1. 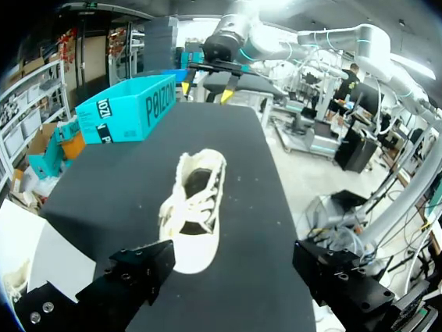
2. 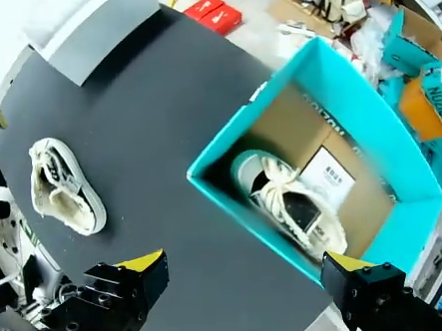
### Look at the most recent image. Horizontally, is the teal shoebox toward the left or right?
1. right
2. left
1. right

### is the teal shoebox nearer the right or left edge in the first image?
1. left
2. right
1. left

